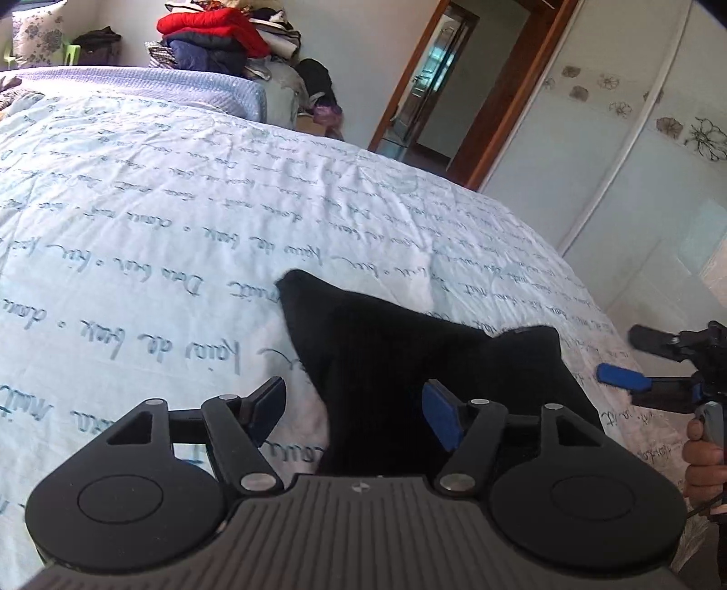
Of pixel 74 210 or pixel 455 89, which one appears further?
pixel 455 89

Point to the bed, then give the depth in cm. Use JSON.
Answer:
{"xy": [181, 227], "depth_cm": 27.7}

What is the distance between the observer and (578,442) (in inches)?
2.89

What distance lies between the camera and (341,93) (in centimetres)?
217.1

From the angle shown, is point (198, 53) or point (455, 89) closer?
point (198, 53)

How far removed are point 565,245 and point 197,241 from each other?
113.0 cm

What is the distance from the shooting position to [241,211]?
332mm

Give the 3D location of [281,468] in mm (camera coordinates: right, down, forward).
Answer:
(-40, 86, 160)

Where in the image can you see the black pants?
(407, 362)

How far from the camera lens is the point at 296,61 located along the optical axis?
6.195ft

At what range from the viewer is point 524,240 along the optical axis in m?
0.66

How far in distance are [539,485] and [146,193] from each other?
389 mm

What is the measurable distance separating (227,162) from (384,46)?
2.30m

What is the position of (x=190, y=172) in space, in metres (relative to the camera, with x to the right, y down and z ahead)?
(-0.209, -0.165, 0.363)

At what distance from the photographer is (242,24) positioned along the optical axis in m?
1.29

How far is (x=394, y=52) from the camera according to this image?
1977mm

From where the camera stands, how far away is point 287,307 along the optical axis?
248 mm

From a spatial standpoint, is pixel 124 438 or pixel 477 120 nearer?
pixel 124 438

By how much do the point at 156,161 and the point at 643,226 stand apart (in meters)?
1.11
